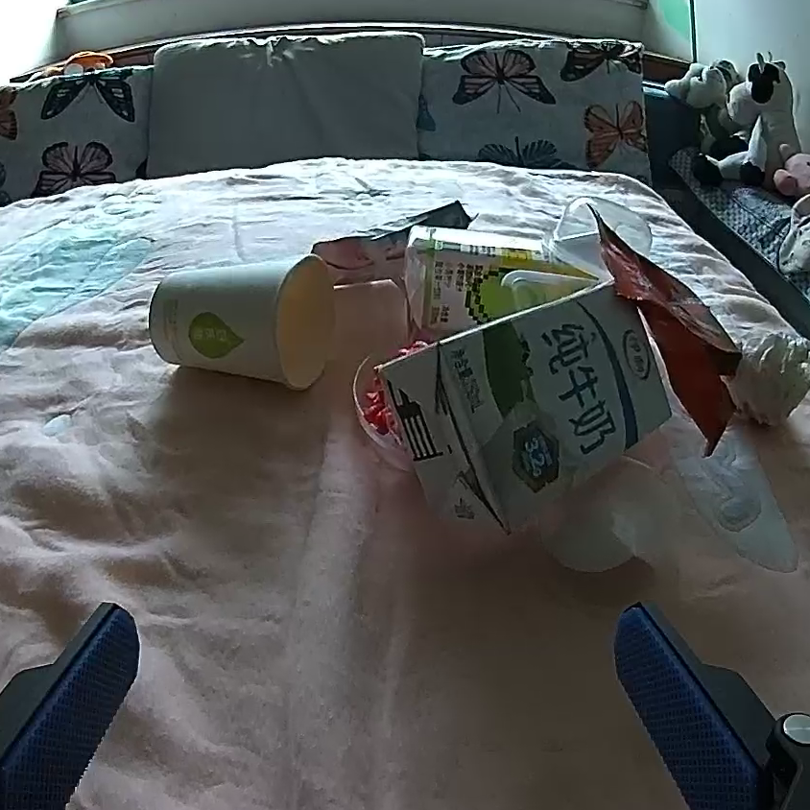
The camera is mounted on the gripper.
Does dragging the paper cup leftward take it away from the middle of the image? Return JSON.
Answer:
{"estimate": "yes"}
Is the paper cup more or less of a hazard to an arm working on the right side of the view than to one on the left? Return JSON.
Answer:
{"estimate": "less"}
